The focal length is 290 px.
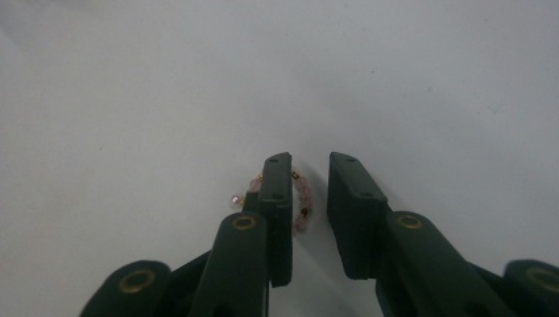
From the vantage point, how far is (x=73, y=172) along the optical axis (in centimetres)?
12.1

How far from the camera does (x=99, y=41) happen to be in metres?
0.139

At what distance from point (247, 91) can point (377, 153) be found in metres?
0.063

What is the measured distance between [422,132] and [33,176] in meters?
0.166

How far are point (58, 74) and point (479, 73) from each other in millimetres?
195

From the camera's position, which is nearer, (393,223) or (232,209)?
(393,223)

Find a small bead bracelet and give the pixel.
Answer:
[302, 198]

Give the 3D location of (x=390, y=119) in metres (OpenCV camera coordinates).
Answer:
(0.048, -0.017, 0.124)

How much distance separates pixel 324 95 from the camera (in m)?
0.128

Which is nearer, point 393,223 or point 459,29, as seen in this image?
point 393,223

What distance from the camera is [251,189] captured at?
115 millimetres

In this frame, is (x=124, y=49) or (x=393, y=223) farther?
(x=124, y=49)

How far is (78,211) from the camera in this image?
116 millimetres

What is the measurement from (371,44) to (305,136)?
2.21 inches

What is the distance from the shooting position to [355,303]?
10.4cm

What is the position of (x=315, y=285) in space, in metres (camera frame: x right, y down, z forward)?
(0.014, 0.047, 0.106)

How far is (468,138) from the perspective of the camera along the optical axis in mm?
121

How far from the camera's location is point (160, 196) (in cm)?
11.7
